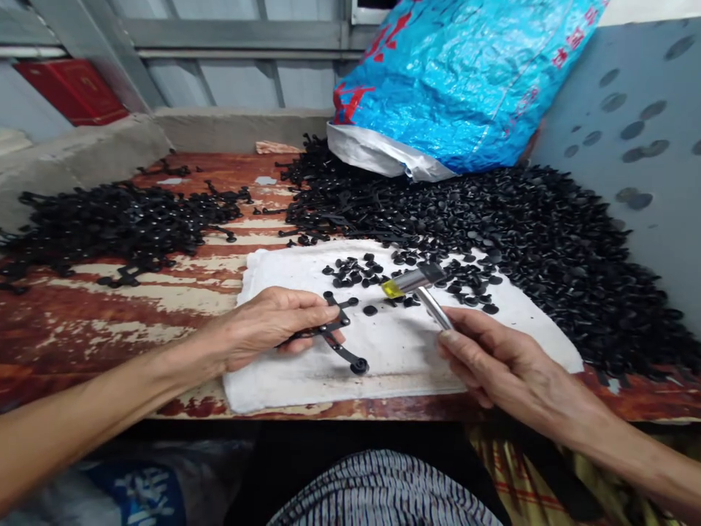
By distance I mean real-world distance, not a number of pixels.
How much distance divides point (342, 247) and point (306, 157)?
1.433 ft

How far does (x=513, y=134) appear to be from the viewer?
1.371 feet

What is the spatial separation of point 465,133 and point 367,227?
0.884 ft

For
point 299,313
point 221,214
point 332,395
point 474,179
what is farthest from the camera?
point 474,179

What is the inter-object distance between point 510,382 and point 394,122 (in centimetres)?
47.9

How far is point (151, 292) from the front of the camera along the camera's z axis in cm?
29.9

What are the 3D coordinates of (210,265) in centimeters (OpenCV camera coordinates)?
(-21.4, 0.4, 33.9)

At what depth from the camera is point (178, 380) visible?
14.0 cm

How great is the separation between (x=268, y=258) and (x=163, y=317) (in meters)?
0.158

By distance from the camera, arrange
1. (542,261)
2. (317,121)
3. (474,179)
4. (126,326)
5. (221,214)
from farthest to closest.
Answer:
1. (317,121)
2. (474,179)
3. (221,214)
4. (542,261)
5. (126,326)

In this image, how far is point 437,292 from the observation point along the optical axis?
0.960 feet

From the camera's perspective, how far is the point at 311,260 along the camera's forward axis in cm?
32.6

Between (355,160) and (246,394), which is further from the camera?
(355,160)

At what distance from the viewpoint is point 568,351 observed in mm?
241

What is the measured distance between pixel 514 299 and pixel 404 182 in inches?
13.02

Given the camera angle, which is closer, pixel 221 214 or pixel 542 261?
pixel 542 261

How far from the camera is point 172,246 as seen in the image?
0.350 m

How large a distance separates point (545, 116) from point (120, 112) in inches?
37.92

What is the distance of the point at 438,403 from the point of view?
0.216 meters

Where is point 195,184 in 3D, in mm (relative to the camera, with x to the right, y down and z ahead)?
(-371, -248, 533)

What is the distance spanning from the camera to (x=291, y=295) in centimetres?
20.3

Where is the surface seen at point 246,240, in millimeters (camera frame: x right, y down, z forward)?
(-179, -50, 383)

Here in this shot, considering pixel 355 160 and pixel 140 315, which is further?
pixel 355 160
